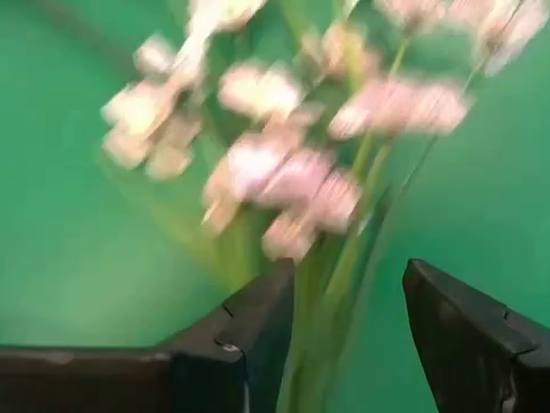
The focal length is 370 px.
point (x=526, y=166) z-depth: 15.4 cm
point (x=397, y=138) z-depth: 15.8 cm
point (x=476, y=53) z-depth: 15.4 cm
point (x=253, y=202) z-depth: 15.7 cm
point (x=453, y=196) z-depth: 15.8 cm
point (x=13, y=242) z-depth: 18.0 cm
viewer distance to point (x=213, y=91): 16.4 cm
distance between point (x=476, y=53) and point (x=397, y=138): 5.0 cm
